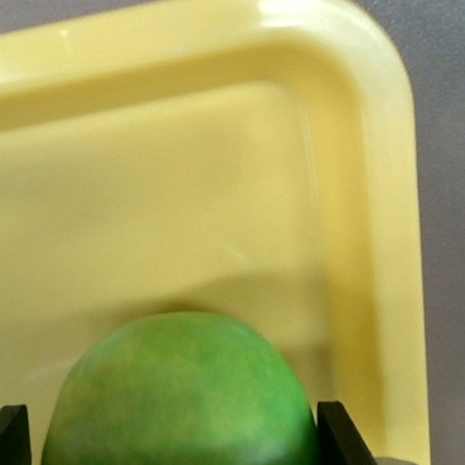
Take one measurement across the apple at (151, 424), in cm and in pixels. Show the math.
Actual span ≈ 7.1 cm
Opposite edges: (51, 424), (314, 424)
Apparent span = 314 - 51 = 263 px
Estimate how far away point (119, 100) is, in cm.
14.7
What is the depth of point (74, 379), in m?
0.134
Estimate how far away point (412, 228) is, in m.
0.133
